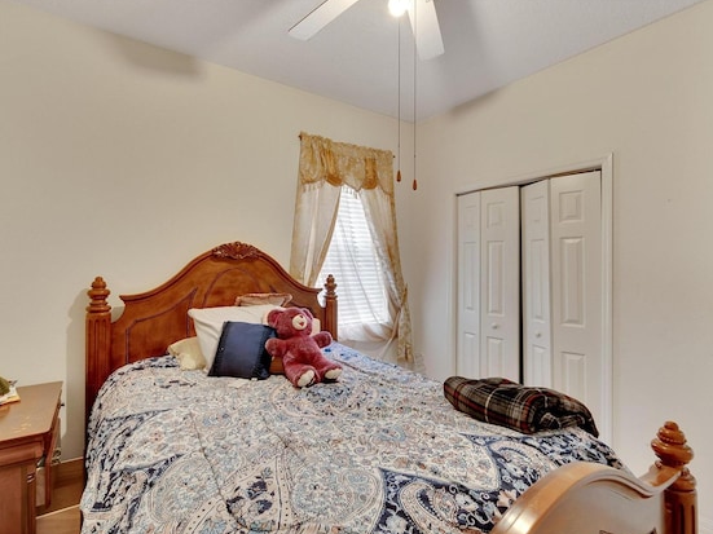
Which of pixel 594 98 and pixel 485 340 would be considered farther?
pixel 485 340

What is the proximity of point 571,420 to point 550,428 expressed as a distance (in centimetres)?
10

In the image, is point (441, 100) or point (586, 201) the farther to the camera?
point (441, 100)

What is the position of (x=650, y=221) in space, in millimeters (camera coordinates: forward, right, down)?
(2074, 1634, -251)

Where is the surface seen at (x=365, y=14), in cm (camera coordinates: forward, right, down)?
(202, 5, -135)

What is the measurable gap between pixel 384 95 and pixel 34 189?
7.73ft

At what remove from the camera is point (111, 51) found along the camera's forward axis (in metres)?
2.22

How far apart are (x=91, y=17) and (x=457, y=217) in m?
2.73

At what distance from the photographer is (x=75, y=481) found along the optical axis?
2.04 meters

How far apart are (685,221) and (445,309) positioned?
173cm

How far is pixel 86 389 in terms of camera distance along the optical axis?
2.05m

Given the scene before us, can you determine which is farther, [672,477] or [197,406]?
[197,406]

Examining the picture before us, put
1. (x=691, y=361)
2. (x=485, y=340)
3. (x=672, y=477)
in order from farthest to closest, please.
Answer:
(x=485, y=340) → (x=691, y=361) → (x=672, y=477)

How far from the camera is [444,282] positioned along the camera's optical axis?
328 centimetres

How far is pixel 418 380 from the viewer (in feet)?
6.06

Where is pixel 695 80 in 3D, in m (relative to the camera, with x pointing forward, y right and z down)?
(1.92, 1.75, -0.96)

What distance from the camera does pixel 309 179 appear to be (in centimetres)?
291

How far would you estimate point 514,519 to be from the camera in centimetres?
67

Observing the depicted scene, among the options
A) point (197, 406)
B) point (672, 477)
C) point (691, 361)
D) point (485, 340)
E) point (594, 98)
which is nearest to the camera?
point (672, 477)

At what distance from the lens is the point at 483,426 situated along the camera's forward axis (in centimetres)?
128

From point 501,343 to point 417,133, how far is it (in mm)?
2028

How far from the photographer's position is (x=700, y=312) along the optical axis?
189 centimetres

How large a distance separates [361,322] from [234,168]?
1.56 meters
